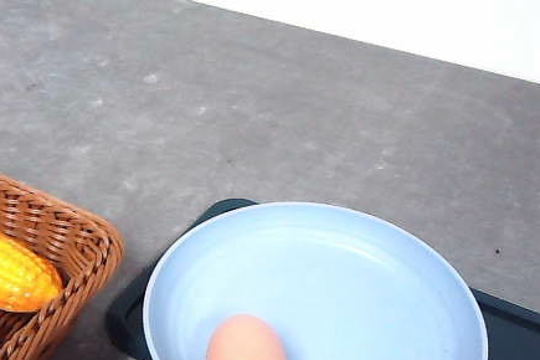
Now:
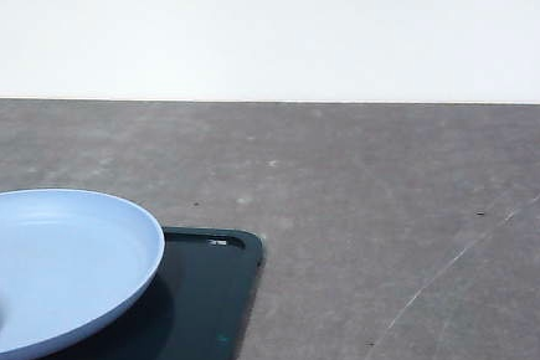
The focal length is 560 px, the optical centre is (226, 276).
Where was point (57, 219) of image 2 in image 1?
[350, 246]
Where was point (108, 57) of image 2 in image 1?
[407, 0]
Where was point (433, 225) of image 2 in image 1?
out of view
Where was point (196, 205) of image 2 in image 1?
[497, 254]
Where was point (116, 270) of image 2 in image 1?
[417, 345]
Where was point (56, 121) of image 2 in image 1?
[331, 70]
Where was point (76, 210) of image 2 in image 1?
[373, 243]
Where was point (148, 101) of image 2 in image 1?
[435, 59]
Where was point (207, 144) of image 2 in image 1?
[509, 152]
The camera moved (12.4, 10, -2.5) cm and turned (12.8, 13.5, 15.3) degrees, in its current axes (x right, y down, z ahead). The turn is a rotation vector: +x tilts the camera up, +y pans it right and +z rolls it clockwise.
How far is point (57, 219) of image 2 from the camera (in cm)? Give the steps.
In image 1: (350, 246)
Lens distortion: small
With the camera's turn undone = (350, 246) rotated by (-12.8, -13.5, -15.3) degrees = (222, 356)
Parallax in x = 222 - 57 = 165 px
Pixels from centre = 222 - 226 = -4 px
Depth = (focal length * move right - pixels from centre * move ahead) / parallax = (560 * 12.4 - (-4) * (-2.5)) / 165 = (6944 - 10) / 165 = 6934 / 165 = 42.0 cm
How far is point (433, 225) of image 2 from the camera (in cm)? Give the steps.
In image 1: out of view, so can't triangulate
Depth by eye ≈ 42.7 cm
